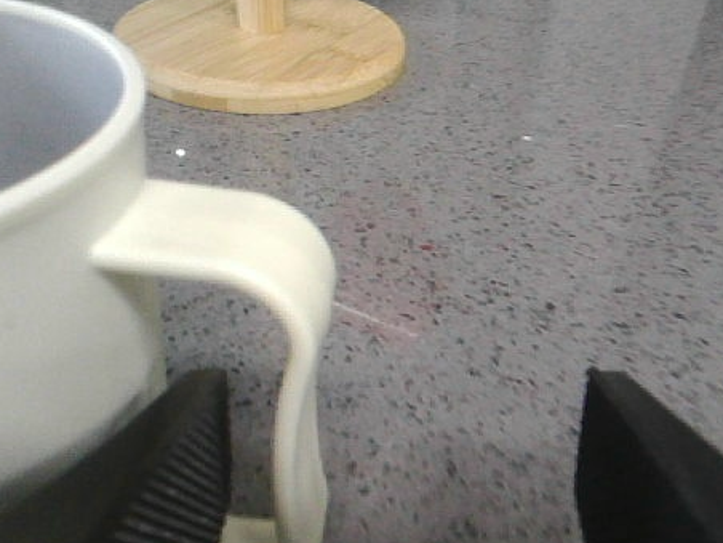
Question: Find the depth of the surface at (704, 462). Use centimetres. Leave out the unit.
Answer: 8.6

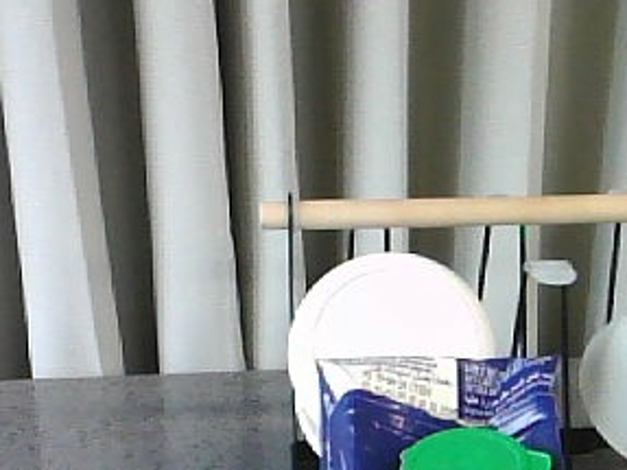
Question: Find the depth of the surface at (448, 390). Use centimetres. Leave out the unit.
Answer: 27.6

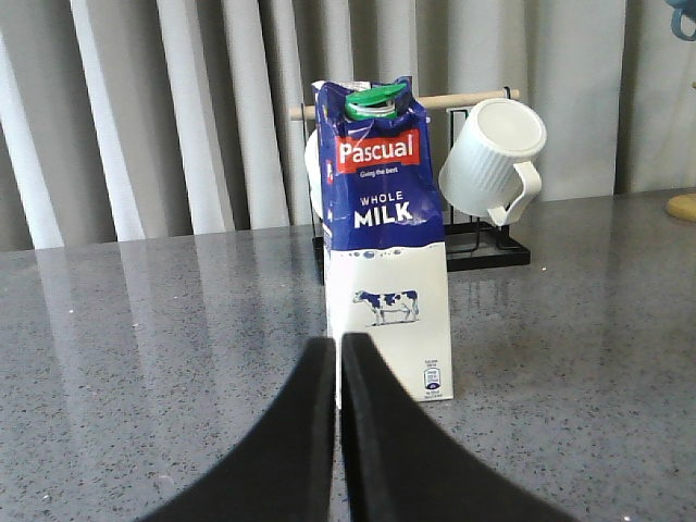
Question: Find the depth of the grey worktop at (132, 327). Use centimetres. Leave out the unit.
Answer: 48.3

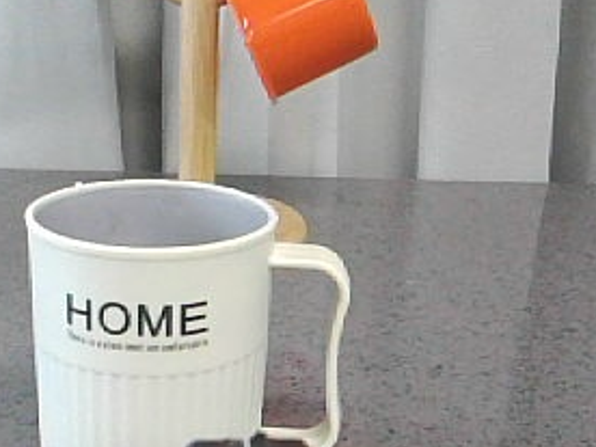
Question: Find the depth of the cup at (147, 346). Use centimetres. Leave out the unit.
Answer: 32.0

